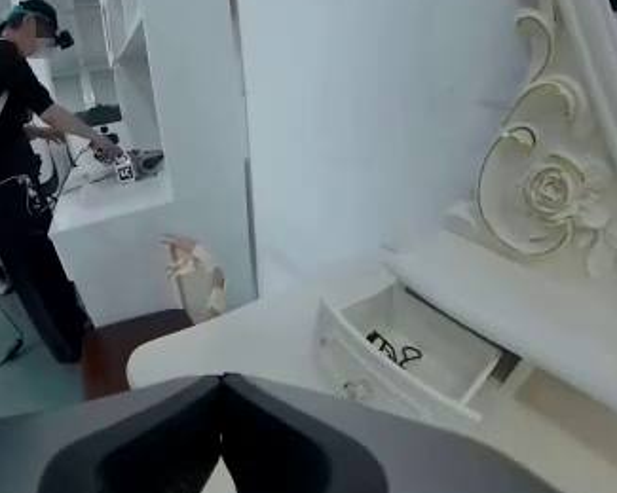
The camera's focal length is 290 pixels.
Of the surface at (168,294) and the surface at (175,86), is the latter farther from the camera?
Answer: No.
What distance separates the surface at (439,200) from the surface at (336,239)? Use centimetres.
Answer: 27.8 cm.
Taking 29 cm as the threshold, is the surface at (207,74) beyond it from the camera?
Answer: Yes.
In this picture, how far from the camera is the surface at (336,239)? Use centimetres.
Answer: 69.1 cm.
Based on this photo, what's the distance between the surface at (221,31) and the surface at (175,86)? Use centimetres.
Answer: 21.6 cm.
What's the z-distance of the surface at (464,133) from the camera? Use centimetres.
Answer: 39.3 cm.
